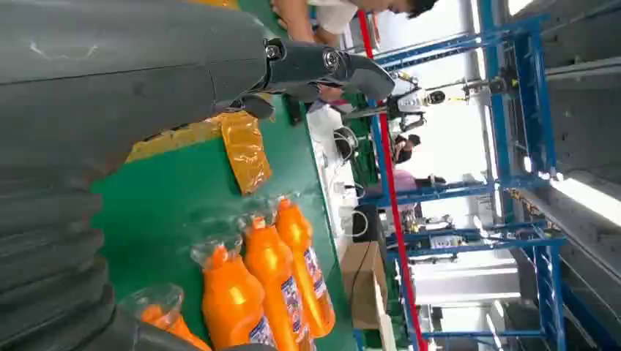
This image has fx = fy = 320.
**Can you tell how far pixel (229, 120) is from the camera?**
477 millimeters

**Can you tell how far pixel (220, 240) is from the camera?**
370 millimeters

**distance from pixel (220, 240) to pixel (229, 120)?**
195 millimeters

